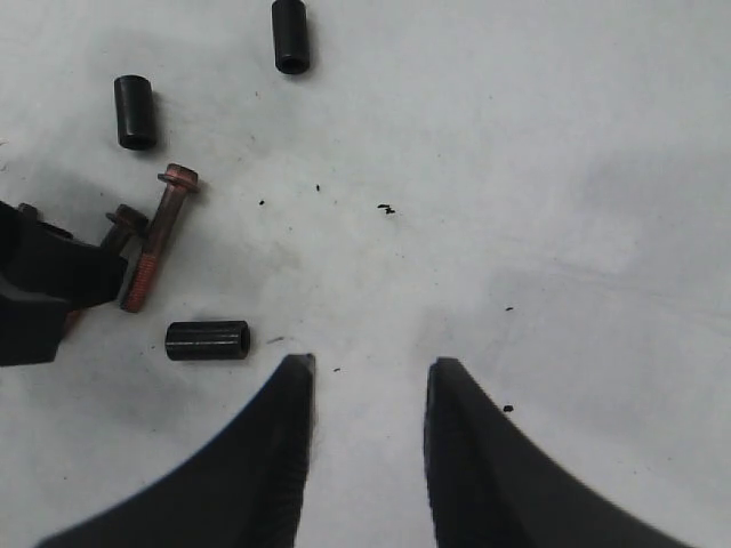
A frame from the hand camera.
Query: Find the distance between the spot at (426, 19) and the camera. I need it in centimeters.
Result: About 29.3 cm from the camera.
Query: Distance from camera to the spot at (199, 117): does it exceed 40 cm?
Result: No.
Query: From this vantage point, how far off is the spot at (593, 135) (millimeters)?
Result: I'd estimate 273 mm.
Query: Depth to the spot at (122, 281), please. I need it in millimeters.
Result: I'd estimate 272 mm.
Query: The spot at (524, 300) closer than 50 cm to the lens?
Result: Yes.
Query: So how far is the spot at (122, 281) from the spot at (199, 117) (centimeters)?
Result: Roughly 9.3 cm in a straight line.
